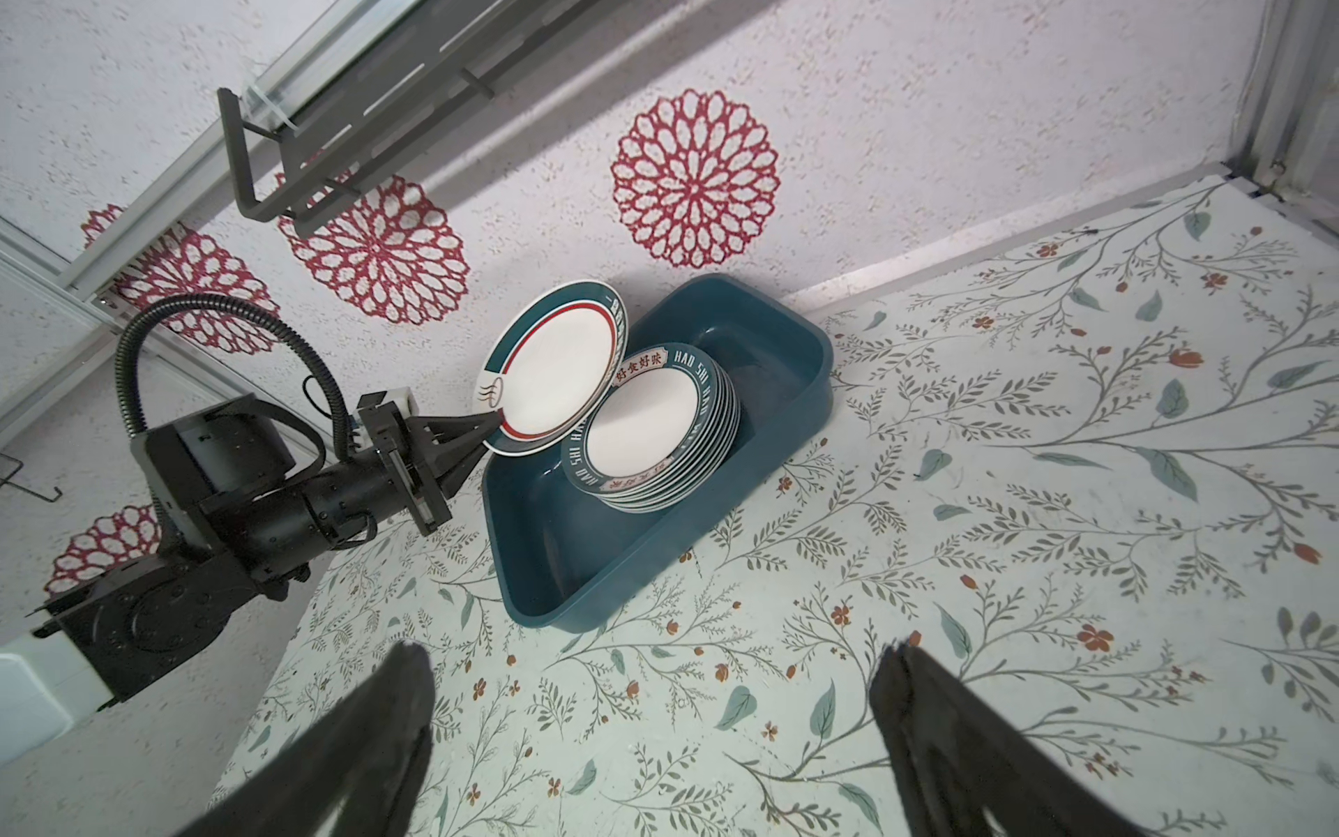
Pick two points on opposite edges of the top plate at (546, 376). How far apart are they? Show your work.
Real size ≈ 15.6 cm
Edge pixels: (502, 414), (619, 297)
Apparent size = √((619 - 502)² + (414 - 297)²) = 165 px
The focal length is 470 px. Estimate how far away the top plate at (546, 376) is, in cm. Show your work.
Depth = focal length · real size / apparent size = 470 · 15.6 / 165 = 44.4 cm
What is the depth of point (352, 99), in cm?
38.5
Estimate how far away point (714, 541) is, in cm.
42.1
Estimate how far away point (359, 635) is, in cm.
58.1
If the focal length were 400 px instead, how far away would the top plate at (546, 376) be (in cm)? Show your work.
Depth = focal length · real size / apparent size = 400 · 15.6 / 165 = 37.8 cm
